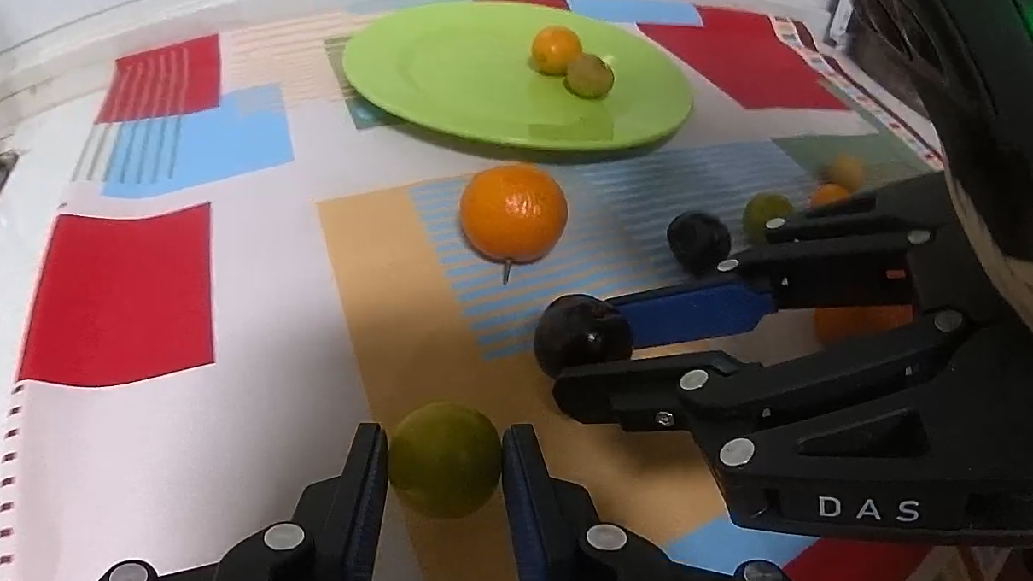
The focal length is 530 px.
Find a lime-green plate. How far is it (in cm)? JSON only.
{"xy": [442, 67], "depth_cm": 31.0}
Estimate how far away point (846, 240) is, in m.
0.114
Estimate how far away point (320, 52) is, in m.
0.334
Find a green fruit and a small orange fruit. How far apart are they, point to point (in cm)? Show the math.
Green fruit: pixel (442, 448), depth ~ 11.2 cm
Small orange fruit: pixel (557, 47), depth ~ 29.4 cm
Offset in the image plane ~ 20.5 cm
Depth offset = 29.4 - 11.2 = 18.2 cm
Distance = sqrt(offset in the image plane**2 + depth offset**2) = sqrt(20.5**2 + 18.2**2) = 27.4 cm
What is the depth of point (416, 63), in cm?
31.0
